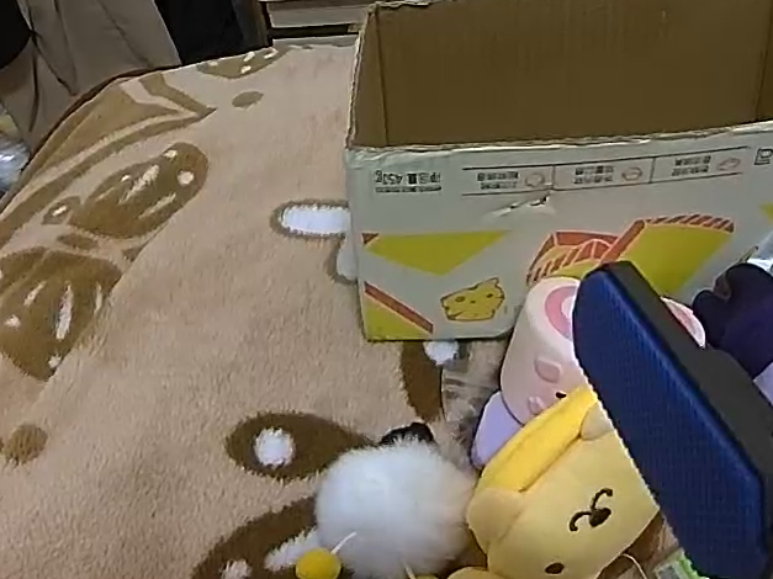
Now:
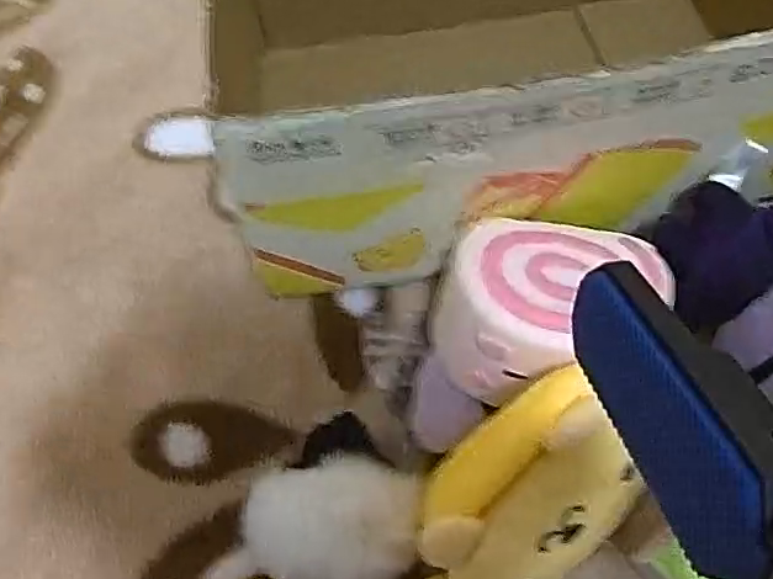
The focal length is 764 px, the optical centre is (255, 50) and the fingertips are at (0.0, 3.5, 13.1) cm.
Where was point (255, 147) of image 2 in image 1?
[378, 176]
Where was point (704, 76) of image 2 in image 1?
[732, 155]
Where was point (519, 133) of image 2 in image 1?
[581, 190]
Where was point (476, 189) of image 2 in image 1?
[545, 243]
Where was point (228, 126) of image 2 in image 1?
[360, 158]
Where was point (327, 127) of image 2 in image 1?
[435, 163]
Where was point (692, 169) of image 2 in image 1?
[730, 250]
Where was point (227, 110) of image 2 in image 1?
[360, 146]
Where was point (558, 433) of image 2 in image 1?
[590, 423]
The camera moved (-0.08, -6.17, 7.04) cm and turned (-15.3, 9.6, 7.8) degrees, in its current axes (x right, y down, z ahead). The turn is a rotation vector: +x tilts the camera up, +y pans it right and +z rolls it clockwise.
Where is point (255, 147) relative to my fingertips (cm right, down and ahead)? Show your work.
Match in image 1: (378, 176)
Lens distortion: small
Corrected for the turn = (378, 176) rotated by (15.3, -9.6, -7.8) degrees = (250, -38)
Disparity in y = -38 - 147 = -185 px
Pixels from centre = -38 - 50 = -88 px
Depth = (focal length * move down - pixels from centre * move ahead) / disparity = (764 * (-6.17) - (-88) * 7.04) / (-185) = (-4713.88 - (-619.52)) / (-185) = -4094.36 / (-185) = 22.1 cm
Right of the camera = (x - centre x) * depth / focal length = (255 - 255) * 22.1 / 764 = 0.0 cm
Down from the camera = (y - centre y) * depth / focal length = (147 - 50) * 22.1 / 764 = 2.8 cm
Offset = (right, down, depth) - fingertips = (0.0, 2.8, 22.1) - (0.0, 3.5, 13.1) = (0.0, -0.7, 9.0) cm
Between the fingers? no
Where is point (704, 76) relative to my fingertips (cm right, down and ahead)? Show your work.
Match in image 1: (732, 155)
Lens distortion: significant, but it mostly cancels in the depth
Corrected for the turn = (732, 155) rotated by (15.3, -9.6, -7.8) degrees = (568, -103)
Disparity in y = -103 - 76 = -179 px
Pixels from centre = -103 - 50 = -153 px
Depth = (focal length * move down - pixels from centre * move ahead) / disparity = (764 * (-6.17) - (-153) * 7.04) / (-179) = (-4713.88 - (-1077.12)) / (-179) = -3636.76 / (-179) = 20.3 cm
Right of the camera ~ 13.7 cm
Down from the camera ~ 0.8 cm
Offset = (right, down, depth) - fingertips = (13.7, 0.8, 20.3) - (0.0, 3.5, 13.1) = (13.7, -2.7, 7.2) cm
Between the fingers? no
